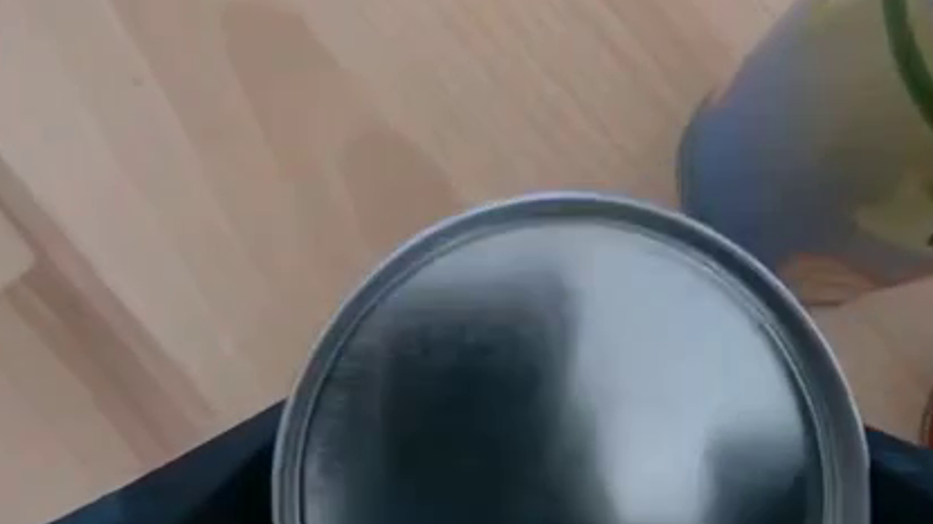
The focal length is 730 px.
(1) How far does the silver-topped can located at (569, 482) sit from the gripper fingertips (millimetres)? Just the number.
Solution: 27
